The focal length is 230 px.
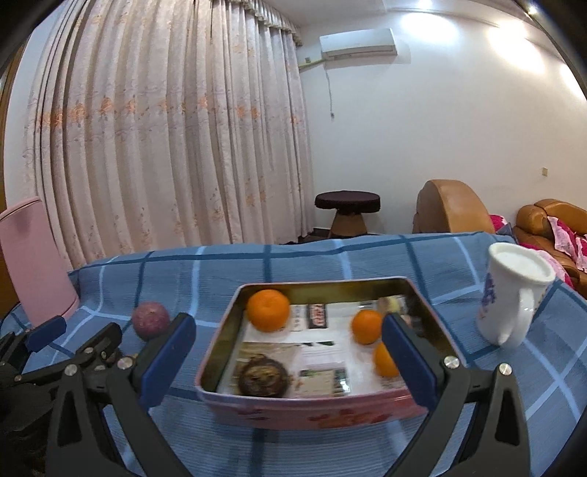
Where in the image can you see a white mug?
[514, 294]

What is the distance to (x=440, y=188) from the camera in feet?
3.455

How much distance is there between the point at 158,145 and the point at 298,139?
1535 millimetres

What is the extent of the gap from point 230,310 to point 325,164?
8.107ft

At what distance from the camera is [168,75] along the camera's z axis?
34.16 inches

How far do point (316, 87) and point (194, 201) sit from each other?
6.323 feet

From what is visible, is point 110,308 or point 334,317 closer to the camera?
point 334,317

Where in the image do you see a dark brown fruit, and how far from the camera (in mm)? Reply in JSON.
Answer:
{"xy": [262, 376], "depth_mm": 156}

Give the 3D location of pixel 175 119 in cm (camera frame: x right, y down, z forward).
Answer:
(-63.2, -75.0, 101.1)

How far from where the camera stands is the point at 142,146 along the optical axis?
3.002 ft

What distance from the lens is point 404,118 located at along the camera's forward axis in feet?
5.824

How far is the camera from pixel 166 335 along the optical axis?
0.083 m

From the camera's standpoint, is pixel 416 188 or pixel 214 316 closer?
pixel 214 316

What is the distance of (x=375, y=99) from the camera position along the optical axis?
1.830m

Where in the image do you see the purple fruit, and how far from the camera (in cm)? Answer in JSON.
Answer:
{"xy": [150, 320], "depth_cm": 21.1}

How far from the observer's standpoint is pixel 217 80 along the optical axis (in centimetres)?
113.3

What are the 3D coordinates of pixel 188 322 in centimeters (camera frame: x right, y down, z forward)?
(-4.8, 3.5, 10.0)

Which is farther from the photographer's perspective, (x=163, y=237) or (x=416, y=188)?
(x=416, y=188)

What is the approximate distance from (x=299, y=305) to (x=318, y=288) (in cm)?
3.4

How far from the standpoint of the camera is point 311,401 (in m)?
0.116

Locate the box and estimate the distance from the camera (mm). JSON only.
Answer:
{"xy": [316, 407], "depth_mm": 118}
